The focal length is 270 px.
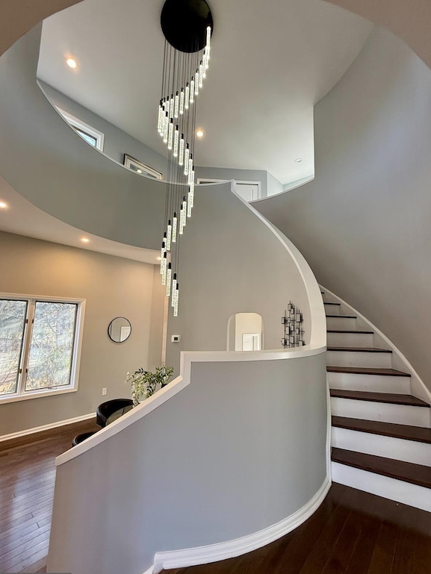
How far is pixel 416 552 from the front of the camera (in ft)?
5.93

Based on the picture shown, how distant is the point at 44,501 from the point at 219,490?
209 cm

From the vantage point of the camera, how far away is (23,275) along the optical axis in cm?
412

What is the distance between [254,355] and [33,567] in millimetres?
2202

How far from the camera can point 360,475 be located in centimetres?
243

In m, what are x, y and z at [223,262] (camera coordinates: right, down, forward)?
(0.14, -0.43, 4.81)

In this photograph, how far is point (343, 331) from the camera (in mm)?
3957

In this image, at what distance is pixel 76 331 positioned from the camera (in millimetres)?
4753

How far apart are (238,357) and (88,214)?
3249 mm

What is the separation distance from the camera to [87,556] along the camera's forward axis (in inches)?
59.7

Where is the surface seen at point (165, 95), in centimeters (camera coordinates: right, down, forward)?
(-84, -319, 451)

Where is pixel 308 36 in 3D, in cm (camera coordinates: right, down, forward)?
(116, -313, 344)

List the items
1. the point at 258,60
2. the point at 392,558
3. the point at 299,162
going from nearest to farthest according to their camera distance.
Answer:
the point at 392,558, the point at 258,60, the point at 299,162

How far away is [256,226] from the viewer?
4.42 m

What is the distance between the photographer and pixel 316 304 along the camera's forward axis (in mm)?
2997

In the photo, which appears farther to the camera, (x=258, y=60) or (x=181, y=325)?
(x=181, y=325)

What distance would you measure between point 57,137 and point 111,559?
4019mm

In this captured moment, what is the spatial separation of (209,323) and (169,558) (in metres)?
3.34

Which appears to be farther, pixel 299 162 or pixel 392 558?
pixel 299 162

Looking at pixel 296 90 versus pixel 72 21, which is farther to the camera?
pixel 296 90

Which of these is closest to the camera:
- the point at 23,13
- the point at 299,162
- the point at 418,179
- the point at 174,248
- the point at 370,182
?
the point at 23,13

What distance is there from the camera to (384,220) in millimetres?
2800

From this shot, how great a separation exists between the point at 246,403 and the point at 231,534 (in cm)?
85
